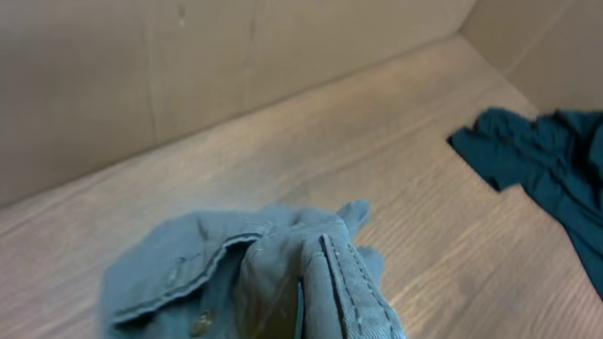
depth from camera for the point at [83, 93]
36.4 centimetres
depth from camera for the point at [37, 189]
43.4 centimetres
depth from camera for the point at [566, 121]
74.8 centimetres
